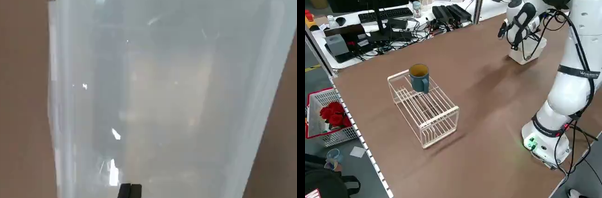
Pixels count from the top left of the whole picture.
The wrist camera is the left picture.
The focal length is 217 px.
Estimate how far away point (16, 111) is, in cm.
28.4
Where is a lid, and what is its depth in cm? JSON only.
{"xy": [171, 89], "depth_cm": 25.5}
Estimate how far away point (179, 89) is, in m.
0.26
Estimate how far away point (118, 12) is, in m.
0.23
